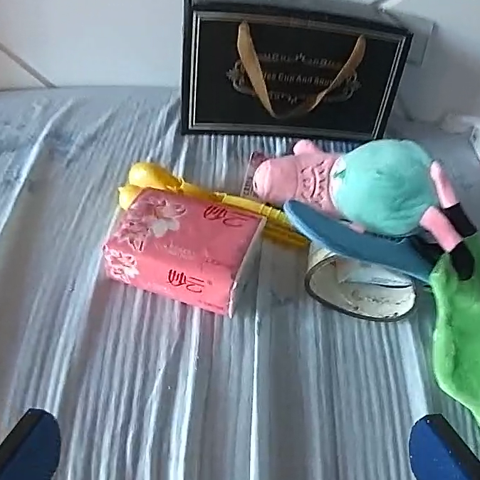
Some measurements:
A gripper closing on the pink tissue pack at [182, 248] needs an opening of about 11 cm.
The pink tissue pack at [182, 248] lies at a distance from the black box at [325, 61] of about 29 cm.
